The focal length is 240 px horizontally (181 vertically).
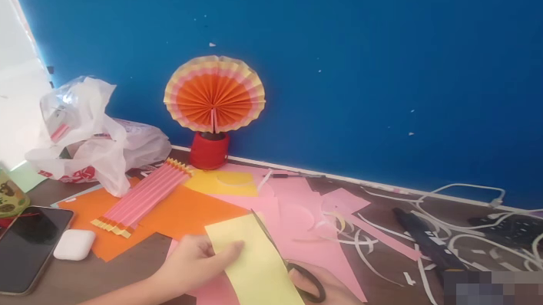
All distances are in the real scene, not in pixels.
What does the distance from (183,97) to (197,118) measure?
0.051 metres

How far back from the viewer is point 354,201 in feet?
1.699

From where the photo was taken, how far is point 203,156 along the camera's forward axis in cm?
45.8

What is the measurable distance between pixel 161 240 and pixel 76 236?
12.0 centimetres

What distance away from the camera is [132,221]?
30.7cm

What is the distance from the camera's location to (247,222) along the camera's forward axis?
0.279 m

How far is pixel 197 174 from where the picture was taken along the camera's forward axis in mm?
453

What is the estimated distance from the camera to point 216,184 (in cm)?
44.3

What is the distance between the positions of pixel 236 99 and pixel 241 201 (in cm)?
21.2

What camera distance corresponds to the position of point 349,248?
404 millimetres

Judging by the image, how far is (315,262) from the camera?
0.358 metres

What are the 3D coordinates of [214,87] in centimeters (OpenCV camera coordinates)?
(-7.9, -11.8, 36.5)

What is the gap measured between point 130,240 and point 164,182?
147 mm

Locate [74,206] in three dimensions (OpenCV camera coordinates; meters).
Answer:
(-0.296, 0.101, 0.299)

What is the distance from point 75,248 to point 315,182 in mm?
458

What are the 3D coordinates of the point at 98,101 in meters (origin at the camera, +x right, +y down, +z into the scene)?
(-0.191, -0.083, 0.259)

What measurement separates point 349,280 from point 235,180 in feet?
0.885

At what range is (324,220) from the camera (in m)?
0.443
